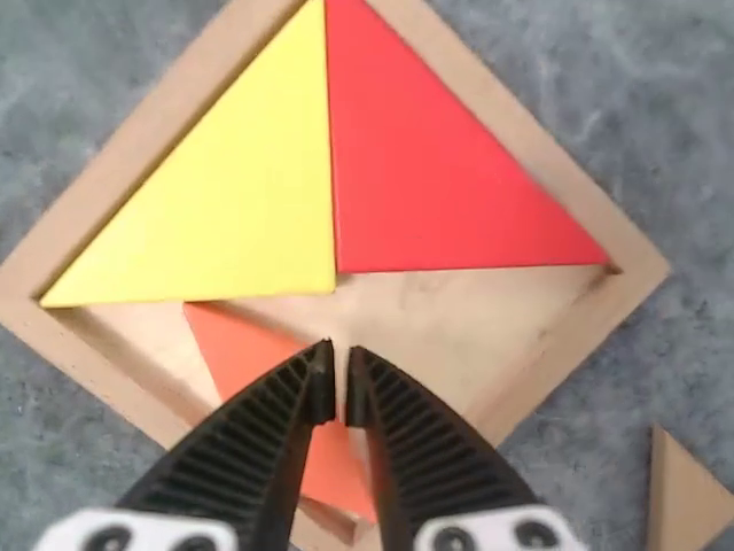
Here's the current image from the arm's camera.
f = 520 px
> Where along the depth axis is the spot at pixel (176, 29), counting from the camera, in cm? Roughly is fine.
Roughly 12 centimeters from the viewpoint.
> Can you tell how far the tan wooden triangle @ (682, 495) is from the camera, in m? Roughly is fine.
0.15 meters, roughly.
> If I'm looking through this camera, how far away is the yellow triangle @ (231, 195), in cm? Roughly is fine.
I'd estimate 12 centimeters.
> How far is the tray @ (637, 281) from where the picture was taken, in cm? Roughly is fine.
Close to 13 centimeters.
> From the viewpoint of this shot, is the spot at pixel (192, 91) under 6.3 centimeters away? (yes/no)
no
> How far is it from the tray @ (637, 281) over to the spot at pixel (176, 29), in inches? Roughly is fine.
About 5 inches, straight-line.
